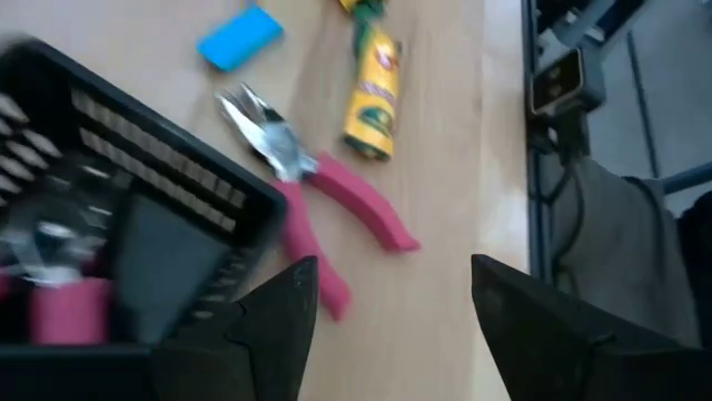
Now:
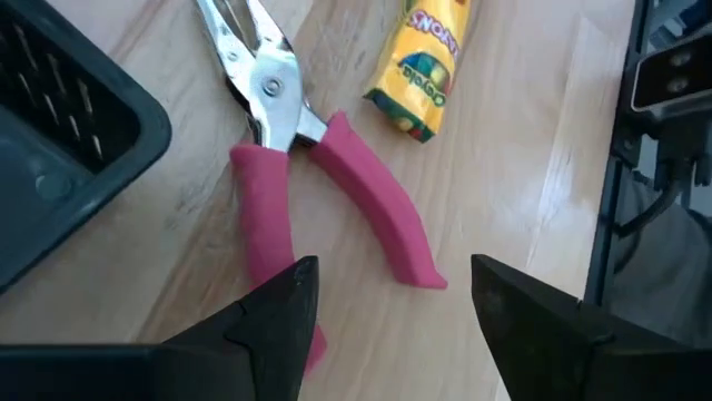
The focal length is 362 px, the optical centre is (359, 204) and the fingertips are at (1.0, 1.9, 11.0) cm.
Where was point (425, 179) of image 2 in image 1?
[392, 186]
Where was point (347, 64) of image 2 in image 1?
[322, 122]
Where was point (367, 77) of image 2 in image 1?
[338, 128]
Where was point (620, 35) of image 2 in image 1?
[515, 63]
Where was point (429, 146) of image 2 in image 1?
[390, 165]
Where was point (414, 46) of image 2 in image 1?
[365, 104]
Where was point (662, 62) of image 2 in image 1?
[545, 77]
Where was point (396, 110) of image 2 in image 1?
[362, 146]
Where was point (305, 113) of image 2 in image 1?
[303, 156]
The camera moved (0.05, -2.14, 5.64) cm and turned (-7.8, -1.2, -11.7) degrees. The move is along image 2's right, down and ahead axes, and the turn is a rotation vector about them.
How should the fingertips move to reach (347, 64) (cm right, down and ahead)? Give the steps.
Same point in image 1: (322, 122)
Lens distortion: small
With the camera's turn undone = (322, 122) rotated by (7.8, 1.2, 11.7) degrees = (351, 63)
Disparity in x = 351 - 347 = 4 px, too small to triangulate
Estimated depth ≈ 13.0 cm
Right of the camera = (x - centre x) * depth / focal length = (347 - 359) * 13.0 / 362 = -0.4 cm
Down from the camera = (y - centre y) * depth / focal length = (64 - 204) * 13.0 / 362 = -5.0 cm
From the fingertips = (right, down, depth) - fingertips = (-0.4, -5.0, 13.0) - (1.0, 1.9, 11.0) = (-1.4, -6.9, 2.0) cm
Would closing now pinch that exact spot? no
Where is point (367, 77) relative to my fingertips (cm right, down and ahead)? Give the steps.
Same point in image 1: (338, 128)
Lens distortion: small
With the camera's turn undone = (338, 128) rotated by (7.8, 1.2, 11.7) degrees = (366, 73)
Disparity in y = 73 - 77 = -4 px, too small to triangulate
Estimated depth ≈ 13.3 cm
Right of the camera = (x - centre x) * depth / focal length = (367 - 359) * 13.3 / 362 = 0.3 cm
Down from the camera = (y - centre y) * depth / focal length = (77 - 204) * 13.3 / 362 = -4.7 cm
From the fingertips = (right, down, depth) - fingertips = (0.3, -4.7, 13.3) - (1.0, 1.9, 11.0) = (-0.7, -6.6, 2.3) cm
Would closing now pinch that exact spot? no
